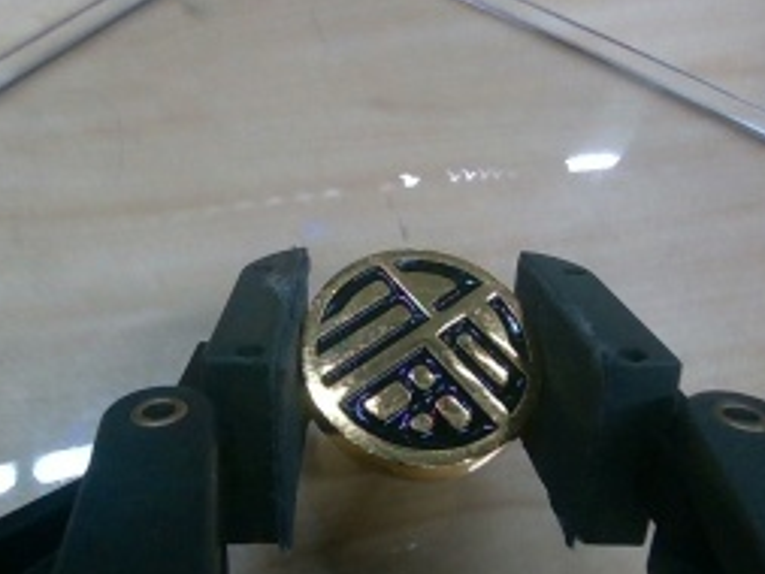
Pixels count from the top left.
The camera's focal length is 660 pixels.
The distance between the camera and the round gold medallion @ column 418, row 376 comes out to 3.0 inches.
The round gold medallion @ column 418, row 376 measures 1.1 inches across.
